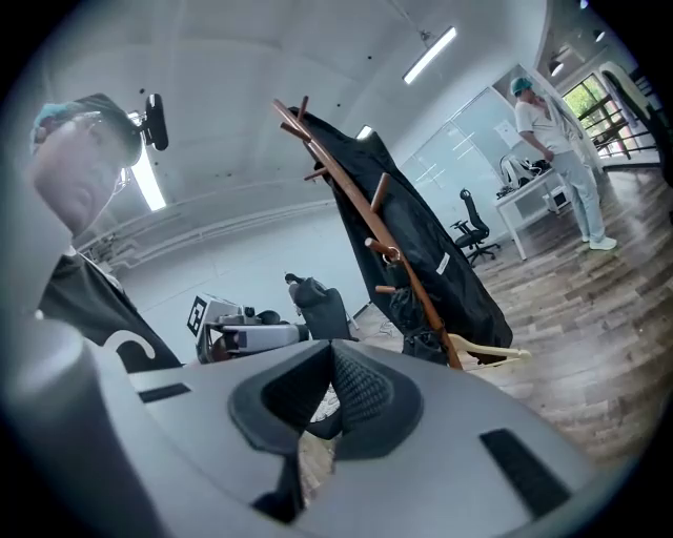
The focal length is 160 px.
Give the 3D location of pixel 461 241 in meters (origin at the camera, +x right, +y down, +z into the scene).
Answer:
(2.078, -0.440, 2.238)

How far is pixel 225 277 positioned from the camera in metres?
2.58

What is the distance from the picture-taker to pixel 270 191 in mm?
3226

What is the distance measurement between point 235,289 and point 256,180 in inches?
95.97

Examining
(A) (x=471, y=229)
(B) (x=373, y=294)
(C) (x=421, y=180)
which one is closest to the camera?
(B) (x=373, y=294)

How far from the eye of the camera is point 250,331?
0.19 m

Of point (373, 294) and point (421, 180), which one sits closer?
point (373, 294)

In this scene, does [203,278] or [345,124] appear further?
[345,124]

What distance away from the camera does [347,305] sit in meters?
3.66

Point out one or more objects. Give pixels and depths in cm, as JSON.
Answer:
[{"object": "umbrella", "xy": [416, 315], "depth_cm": 32.6}]

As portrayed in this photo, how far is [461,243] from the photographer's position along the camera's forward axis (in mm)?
2234

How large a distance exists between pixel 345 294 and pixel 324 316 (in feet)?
9.04

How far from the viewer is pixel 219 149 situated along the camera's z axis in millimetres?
1976

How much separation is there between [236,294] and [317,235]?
224.5 cm

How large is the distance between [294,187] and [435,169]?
10.627ft

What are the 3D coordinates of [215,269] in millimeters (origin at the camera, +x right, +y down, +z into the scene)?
(-2252, 39, 2523)

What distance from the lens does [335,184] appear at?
406 millimetres

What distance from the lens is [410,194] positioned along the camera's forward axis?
36.3 cm
